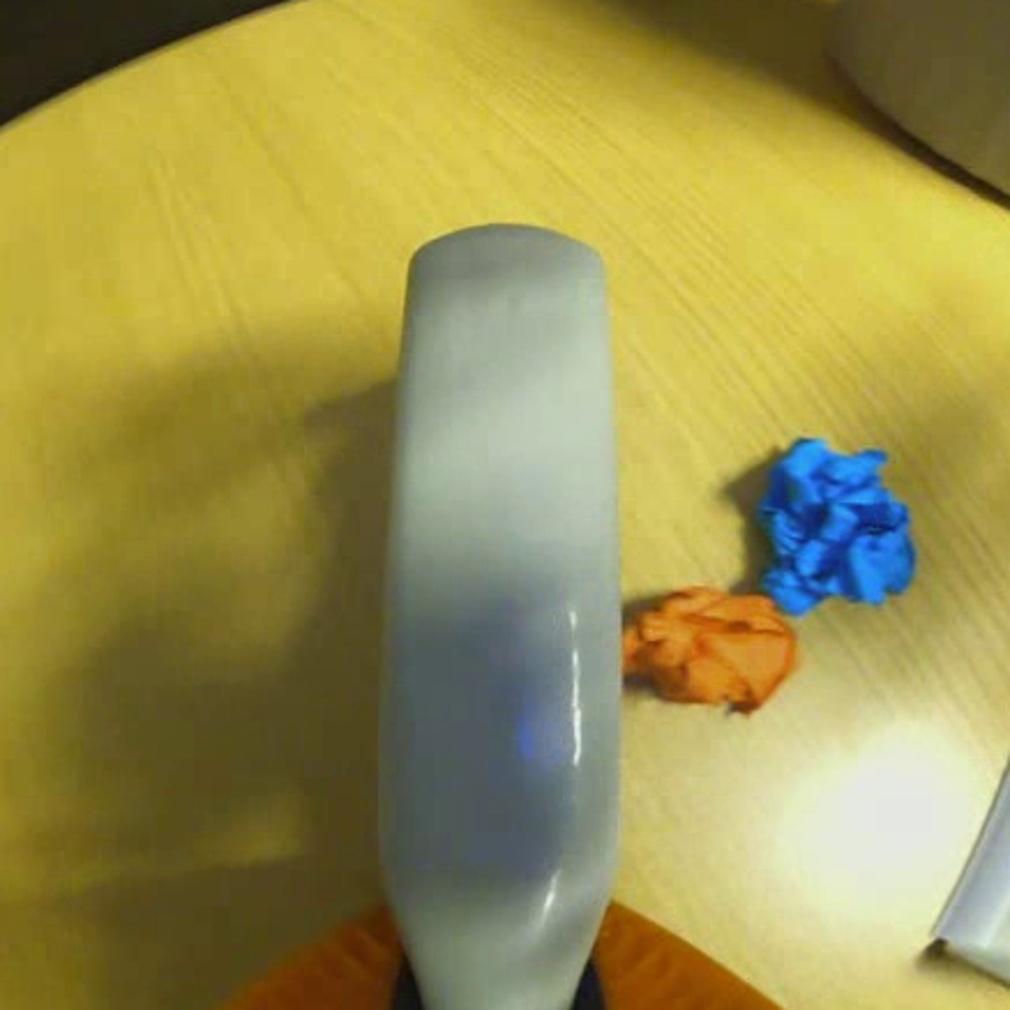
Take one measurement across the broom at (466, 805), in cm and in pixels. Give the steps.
True size ~ 3.4 cm
Endpoints: (378, 804), (618, 808)
Size in the image = sqrt((618 - 378)**2 + (808 - 804)**2) = 240 px
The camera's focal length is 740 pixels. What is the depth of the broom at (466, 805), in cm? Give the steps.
Depth = focal length * true size / size in the image = 740 * 3.4 / 240 = 10.5 cm
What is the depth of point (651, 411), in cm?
16.9
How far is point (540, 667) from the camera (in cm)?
9.9
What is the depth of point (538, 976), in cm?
8.9
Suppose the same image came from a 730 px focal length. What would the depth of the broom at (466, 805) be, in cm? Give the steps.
Depth = focal length * true size / size in the image = 730 * 3.4 / 240 = 10.3 cm
